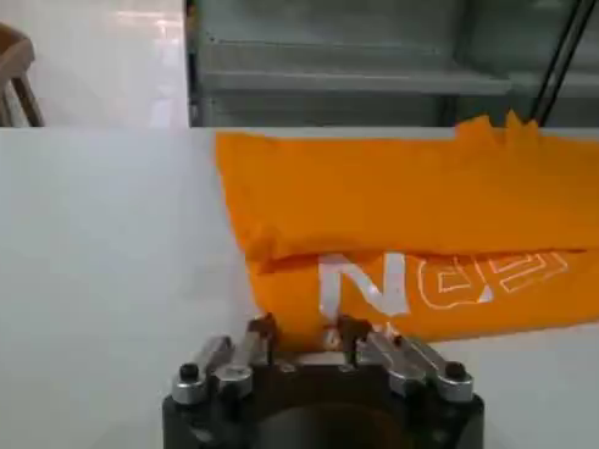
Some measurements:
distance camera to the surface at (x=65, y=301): 234 mm
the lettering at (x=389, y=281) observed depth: 266 mm
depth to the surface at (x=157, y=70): 1490 mm
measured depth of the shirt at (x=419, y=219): 343 mm
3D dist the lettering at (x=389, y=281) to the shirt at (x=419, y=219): 97 mm
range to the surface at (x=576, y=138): 592 mm
